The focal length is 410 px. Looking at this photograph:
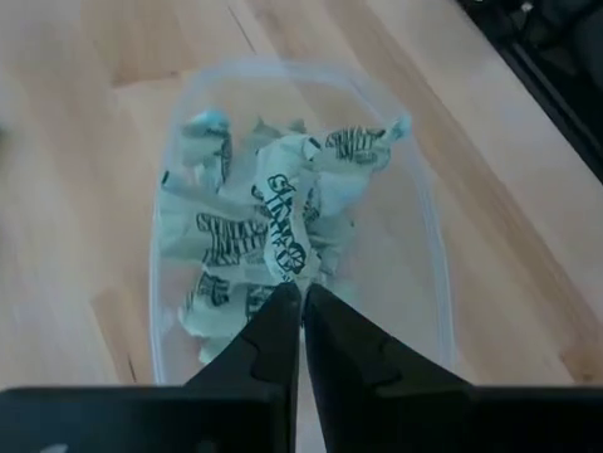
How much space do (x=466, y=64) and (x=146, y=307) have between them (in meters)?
0.23

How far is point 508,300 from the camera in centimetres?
20.4

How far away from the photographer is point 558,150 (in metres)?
0.25

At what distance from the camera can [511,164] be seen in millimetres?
238

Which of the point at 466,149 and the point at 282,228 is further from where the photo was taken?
the point at 466,149

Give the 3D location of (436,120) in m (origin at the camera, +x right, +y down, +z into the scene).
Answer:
(0.075, -0.059, 0.236)

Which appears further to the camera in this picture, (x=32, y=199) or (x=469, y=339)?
(x=469, y=339)

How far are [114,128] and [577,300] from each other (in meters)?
0.24

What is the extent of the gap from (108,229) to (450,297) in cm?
15.6

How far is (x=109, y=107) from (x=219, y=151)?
0.08m

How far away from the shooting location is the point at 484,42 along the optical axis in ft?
0.89

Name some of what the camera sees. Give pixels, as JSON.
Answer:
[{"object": "clear plastic bin", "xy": [397, 264]}]

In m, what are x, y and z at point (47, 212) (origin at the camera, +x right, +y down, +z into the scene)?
(-0.106, -0.006, 0.159)

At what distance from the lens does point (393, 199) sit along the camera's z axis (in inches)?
8.19

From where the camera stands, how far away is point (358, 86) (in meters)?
0.23

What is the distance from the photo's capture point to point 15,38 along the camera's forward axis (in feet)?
0.61

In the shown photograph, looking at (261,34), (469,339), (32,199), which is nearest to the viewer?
(32,199)

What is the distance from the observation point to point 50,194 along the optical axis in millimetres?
163
